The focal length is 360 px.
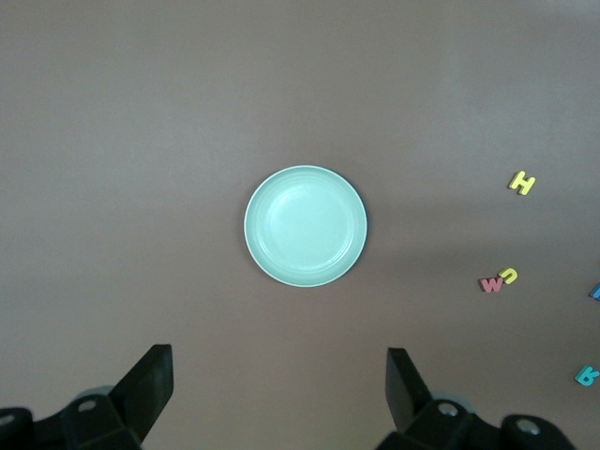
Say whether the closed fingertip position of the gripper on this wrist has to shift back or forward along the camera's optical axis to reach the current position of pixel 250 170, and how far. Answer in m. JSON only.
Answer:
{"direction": "forward", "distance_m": 0.440}

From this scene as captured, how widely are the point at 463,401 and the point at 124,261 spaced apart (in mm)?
661

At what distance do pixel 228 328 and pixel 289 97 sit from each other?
0.408 metres

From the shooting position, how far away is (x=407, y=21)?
0.571 m

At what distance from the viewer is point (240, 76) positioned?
1.915 feet

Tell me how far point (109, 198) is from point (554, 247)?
0.767 meters

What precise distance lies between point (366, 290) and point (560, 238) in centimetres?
34.5

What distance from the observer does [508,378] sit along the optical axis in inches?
25.87

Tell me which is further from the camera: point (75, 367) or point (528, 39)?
point (75, 367)

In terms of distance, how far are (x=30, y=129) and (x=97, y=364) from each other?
0.421 metres

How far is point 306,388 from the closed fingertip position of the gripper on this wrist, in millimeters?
547

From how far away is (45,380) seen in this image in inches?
25.91

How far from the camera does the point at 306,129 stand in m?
0.595

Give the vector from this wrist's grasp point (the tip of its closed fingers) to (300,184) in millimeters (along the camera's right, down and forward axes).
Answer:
(6, -136, 436)

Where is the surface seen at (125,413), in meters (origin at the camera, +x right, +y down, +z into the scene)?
(-0.056, 0.058, 0.114)

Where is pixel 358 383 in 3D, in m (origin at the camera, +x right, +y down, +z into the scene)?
(0.101, 0.282, 0.659)

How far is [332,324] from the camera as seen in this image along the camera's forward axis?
64.3 cm

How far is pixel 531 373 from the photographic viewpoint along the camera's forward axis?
656 millimetres

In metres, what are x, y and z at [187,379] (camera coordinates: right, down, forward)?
(-0.209, 0.274, 0.658)

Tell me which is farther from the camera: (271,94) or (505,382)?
(505,382)

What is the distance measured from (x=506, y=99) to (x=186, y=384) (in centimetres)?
74.0

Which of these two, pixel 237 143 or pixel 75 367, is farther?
pixel 75 367

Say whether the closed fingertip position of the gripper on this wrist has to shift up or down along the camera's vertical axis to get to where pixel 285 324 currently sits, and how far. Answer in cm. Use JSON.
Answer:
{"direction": "down", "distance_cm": 10.7}

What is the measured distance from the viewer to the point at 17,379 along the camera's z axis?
65.8cm

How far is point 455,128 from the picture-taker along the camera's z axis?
1.948 ft
